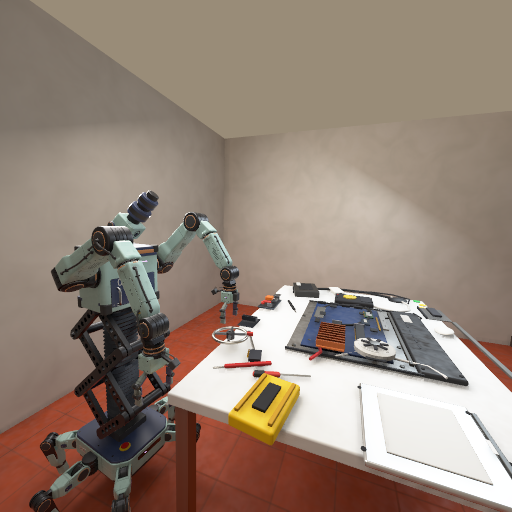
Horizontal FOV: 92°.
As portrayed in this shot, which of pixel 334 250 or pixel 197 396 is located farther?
pixel 334 250

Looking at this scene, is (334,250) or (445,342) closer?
(445,342)

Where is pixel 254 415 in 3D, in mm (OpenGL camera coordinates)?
(-5, -507, -784)

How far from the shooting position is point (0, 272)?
1502mm

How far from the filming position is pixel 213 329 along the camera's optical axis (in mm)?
3174

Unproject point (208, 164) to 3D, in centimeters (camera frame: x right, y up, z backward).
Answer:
(-68.7, 132.4, -357.2)

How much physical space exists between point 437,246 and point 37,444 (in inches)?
164.16

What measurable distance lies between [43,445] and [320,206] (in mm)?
3488

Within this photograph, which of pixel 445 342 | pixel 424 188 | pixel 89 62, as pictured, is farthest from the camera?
pixel 424 188

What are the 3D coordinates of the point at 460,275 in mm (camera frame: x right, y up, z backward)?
(2550, -243, -3078)

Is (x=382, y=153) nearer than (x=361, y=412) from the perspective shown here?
No

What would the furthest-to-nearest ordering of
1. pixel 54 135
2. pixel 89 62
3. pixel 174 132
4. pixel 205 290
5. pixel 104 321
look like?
pixel 205 290, pixel 174 132, pixel 89 62, pixel 54 135, pixel 104 321

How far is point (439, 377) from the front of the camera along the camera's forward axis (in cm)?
105.4

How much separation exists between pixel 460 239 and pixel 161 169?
3642 mm

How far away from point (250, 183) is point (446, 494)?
3.75 meters

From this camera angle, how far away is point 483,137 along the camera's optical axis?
2853 millimetres

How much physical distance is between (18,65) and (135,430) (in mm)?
2236

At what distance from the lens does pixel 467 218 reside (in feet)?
9.81

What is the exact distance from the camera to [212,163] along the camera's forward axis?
144.55 inches

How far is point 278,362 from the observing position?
1169mm

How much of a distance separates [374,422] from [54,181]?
7.530 ft

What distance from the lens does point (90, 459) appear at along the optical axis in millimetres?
1134

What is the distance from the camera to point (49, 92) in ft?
5.48
